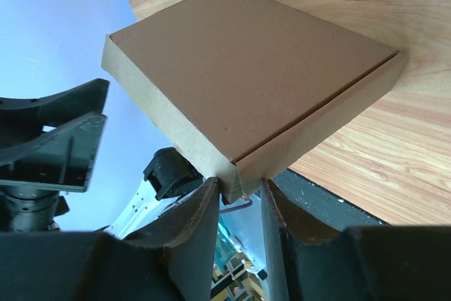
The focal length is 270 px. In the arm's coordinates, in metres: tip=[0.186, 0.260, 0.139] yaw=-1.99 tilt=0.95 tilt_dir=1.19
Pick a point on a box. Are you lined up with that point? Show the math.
Box: pixel (247, 76)
Spot straight below the gripper: (377, 91)
Offset right in the image ≈ -0.045 m
Offset up in the image ≈ 0.024 m
Image right, in the arm's axes = (cos(yaw), sin(yaw)) = (cos(-1.99), sin(-1.99)) = (-0.407, -0.913)
Image up, in the arm's axes = (-sin(yaw), cos(yaw)) = (0.913, -0.407)
Move = offset right × image right + offset up × image up = -0.045 × (-0.407, -0.913) + 0.024 × (0.913, -0.407) = (0.040, 0.031) m
Goal = tip + move = (0.186, 0.260) + (0.040, 0.031) = (0.226, 0.291) m
Distance to move = √(0.040² + 0.031²) = 0.051 m
Lined up (within 0.02 m)? 0.051 ≥ 0.02, so no
